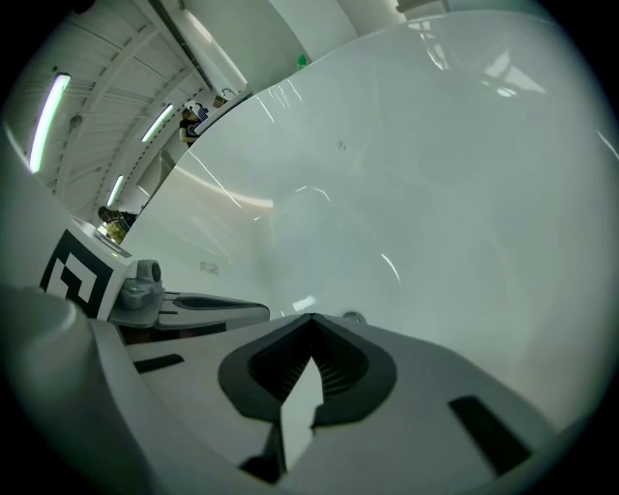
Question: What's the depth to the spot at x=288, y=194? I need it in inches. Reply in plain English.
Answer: In this image, the depth of the spot at x=288, y=194 is roughly 27.6 in.

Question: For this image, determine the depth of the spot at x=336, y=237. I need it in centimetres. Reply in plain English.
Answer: From the viewpoint of this photo, the spot at x=336, y=237 is 42.8 cm away.

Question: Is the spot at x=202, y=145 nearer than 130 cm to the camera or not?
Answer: Yes

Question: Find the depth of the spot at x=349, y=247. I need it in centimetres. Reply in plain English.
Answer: The spot at x=349, y=247 appears at a camera distance of 38.3 cm.

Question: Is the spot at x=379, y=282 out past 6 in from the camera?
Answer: Yes

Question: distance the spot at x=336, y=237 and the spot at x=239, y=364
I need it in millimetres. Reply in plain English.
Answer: As the crow flies, the spot at x=336, y=237 to the spot at x=239, y=364 is 401 mm.

